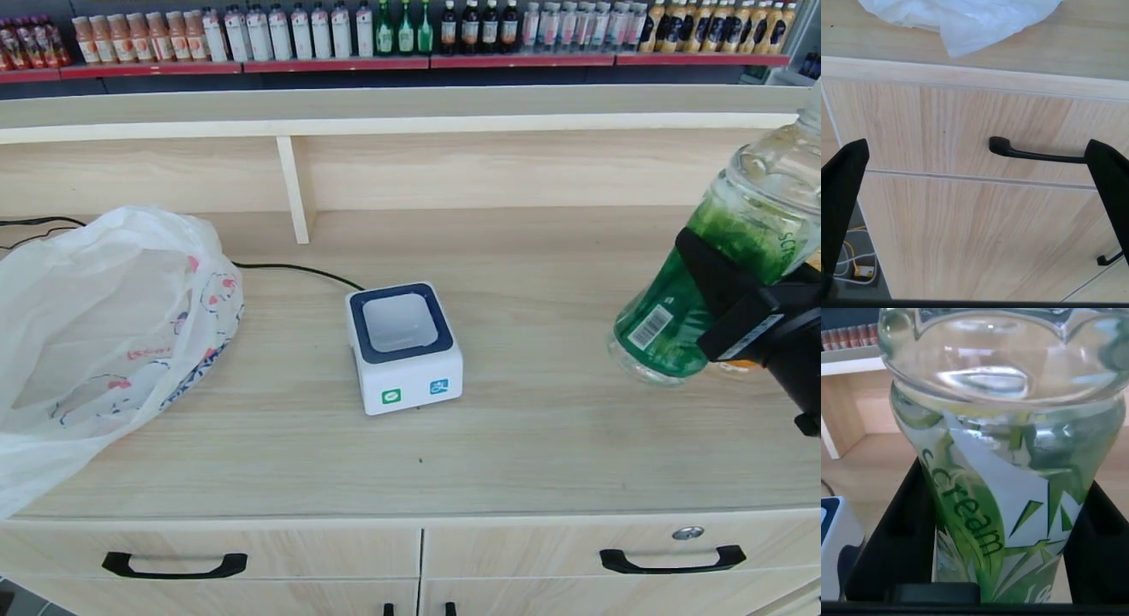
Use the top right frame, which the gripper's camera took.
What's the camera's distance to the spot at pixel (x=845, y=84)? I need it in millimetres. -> The camera is 252 mm from the spot at pixel (x=845, y=84).
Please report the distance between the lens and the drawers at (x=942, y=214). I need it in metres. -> Roughly 0.408 m from the viewpoint.
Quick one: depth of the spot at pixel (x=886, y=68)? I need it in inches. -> Roughly 9.4 in.
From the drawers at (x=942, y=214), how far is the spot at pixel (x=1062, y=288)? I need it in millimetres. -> Estimated: 393 mm.
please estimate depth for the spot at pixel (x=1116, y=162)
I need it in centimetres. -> 11.2 cm or so.
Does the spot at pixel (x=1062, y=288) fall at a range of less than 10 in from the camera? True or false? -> false
